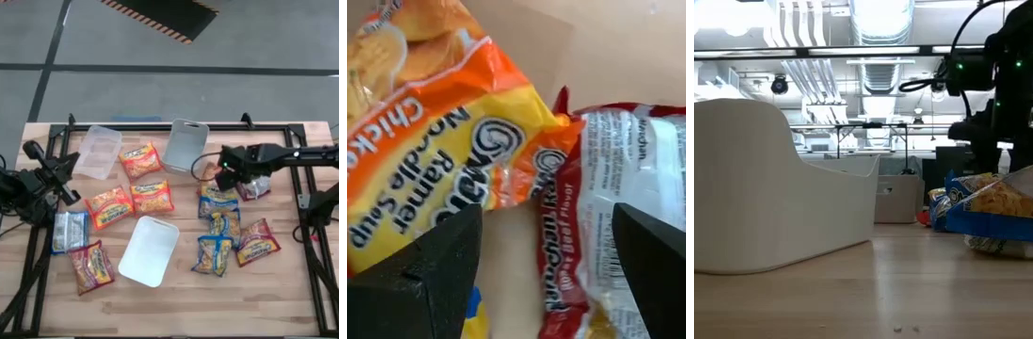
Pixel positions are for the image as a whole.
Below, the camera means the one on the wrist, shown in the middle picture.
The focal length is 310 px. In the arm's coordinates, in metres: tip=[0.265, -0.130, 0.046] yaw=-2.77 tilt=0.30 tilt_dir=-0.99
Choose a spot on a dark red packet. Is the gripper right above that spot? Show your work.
Dark red packet: at (669, 199)
Going straight down, the gripper lands at: (554, 208)
Gap right in the image ≈ 0.047 m
Gap up in the image ≈ 0.005 m
Image right, in the arm's axes = (cos(yaw), sin(yaw)) = (cos(-2.77), sin(-2.77)) = (-0.932, -0.363)
Image up, in the arm's axes = (-sin(yaw), cos(yaw)) = (0.363, -0.932)
Move = gap right · image right + gap up · image up = 0.047 · (-0.932, -0.363) + 0.005 · (0.363, -0.932) = (-0.042, -0.022) m
Goal = tip + move = (0.265, -0.130) + (-0.042, -0.022) = (0.223, -0.152) m
Distance to move = √((-0.042)² + (-0.022)²) = 0.047 m
Lined up (within 0.02 m)? 0.047 ≥ 0.02, so no
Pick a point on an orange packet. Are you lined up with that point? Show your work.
Orange packet: at (410, 156)
Going straight down, the gripper lands at: (554, 208)
Gap right in the image ≈ -0.051 m
Gap up in the image ≈ 0.023 m
Image right, in the arm's axes = (cos(yaw), sin(yaw)) = (cos(-2.77), sin(-2.77)) = (-0.932, -0.363)
Image up, in the arm's axes = (-sin(yaw), cos(yaw)) = (0.363, -0.932)
Move = gap right · image right + gap up · image up = -0.051 · (-0.932, -0.363) + 0.023 · (0.363, -0.932) = (0.056, -0.003) m
Goal = tip + move = (0.265, -0.130) + (0.056, -0.003) = (0.321, -0.133) m
Distance to move = √(0.056² + (-0.003)²) = 0.056 m
Lined up (within 0.02 m)? 0.056 ≥ 0.02, so no
